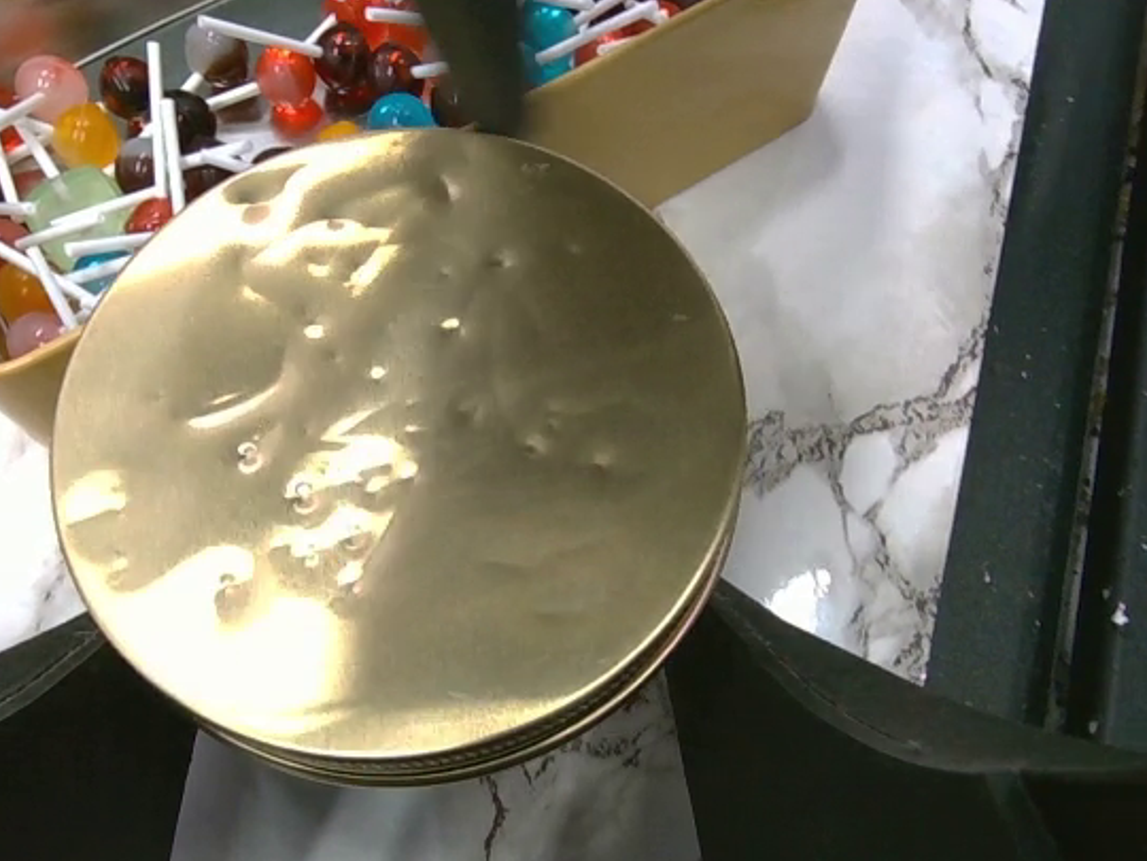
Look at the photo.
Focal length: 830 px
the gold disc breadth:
8.0 cm.
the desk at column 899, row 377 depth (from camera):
16.8 cm.
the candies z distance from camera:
17.7 cm.
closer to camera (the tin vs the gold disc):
The gold disc.
